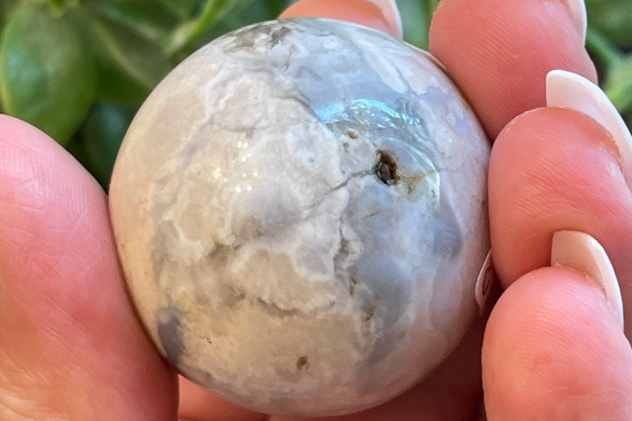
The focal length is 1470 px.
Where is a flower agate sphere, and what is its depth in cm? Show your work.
Position in the image: (303, 214)
Edges: (303, 413), (306, 18)
Span in pixels = sqrt((306 - 303)**2 + (413 - 18)**2) = 395 px
Actual span ~ 3.9 cm
Depth = focal length * actual span / span in pixels = 1470 * 3.9 / 395 = 14.5 cm
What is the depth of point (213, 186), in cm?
14.4
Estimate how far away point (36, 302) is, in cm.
14.7
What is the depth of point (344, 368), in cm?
14.5
